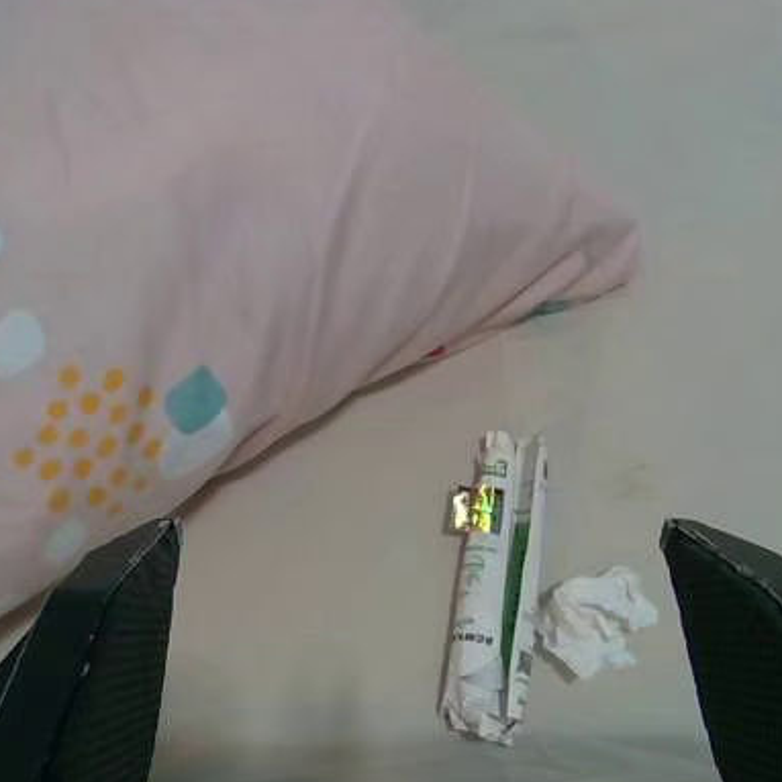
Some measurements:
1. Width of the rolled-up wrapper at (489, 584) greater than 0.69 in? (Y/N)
Y
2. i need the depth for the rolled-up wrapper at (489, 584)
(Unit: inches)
~13.5 in
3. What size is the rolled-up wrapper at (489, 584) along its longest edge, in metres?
~0.136 m
